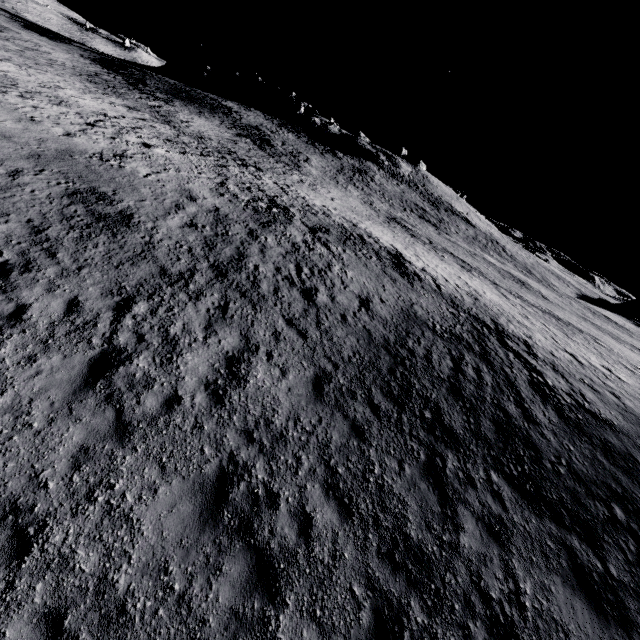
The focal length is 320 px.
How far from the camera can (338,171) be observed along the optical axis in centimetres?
5872

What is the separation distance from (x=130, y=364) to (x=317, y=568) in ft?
20.7

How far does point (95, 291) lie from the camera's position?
9.38 meters

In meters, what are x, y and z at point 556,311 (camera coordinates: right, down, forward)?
(27.60, -0.99, 37.34)

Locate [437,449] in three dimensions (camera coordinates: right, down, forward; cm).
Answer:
(356, 393, 970)

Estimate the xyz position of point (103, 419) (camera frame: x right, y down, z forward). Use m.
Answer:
(-4.66, 2.14, 6.89)

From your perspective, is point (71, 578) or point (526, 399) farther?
point (526, 399)

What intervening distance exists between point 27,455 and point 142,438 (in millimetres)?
1863

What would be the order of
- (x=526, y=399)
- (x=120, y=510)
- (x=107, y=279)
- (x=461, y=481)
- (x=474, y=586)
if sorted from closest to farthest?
1. (x=120, y=510)
2. (x=474, y=586)
3. (x=461, y=481)
4. (x=107, y=279)
5. (x=526, y=399)

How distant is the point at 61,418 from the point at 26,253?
19.2 ft

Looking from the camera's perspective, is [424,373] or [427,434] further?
[424,373]

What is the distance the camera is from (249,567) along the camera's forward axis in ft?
19.4

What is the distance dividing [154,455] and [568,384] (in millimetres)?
18634

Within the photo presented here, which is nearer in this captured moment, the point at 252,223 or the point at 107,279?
the point at 107,279

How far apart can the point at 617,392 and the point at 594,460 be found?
872cm

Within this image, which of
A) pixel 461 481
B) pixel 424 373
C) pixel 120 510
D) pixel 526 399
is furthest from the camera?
pixel 526 399

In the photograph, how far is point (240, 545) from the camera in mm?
6125

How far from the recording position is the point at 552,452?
11.4m

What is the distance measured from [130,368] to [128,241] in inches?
237

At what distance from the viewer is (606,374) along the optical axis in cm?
1978

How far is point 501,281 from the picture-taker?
40156 millimetres

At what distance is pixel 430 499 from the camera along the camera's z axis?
829cm

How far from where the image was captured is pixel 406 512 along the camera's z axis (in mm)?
7785
